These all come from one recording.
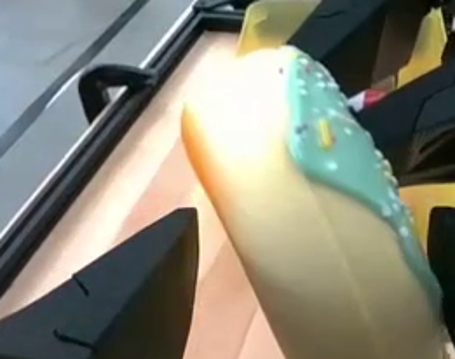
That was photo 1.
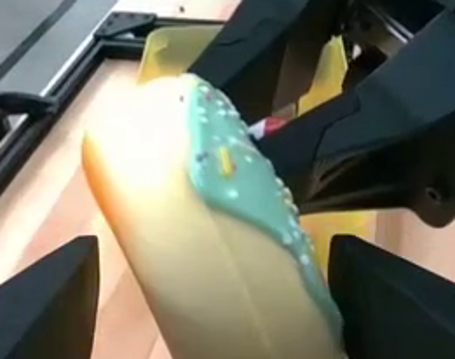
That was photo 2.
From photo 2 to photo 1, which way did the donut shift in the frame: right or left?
right
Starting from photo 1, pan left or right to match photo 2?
right
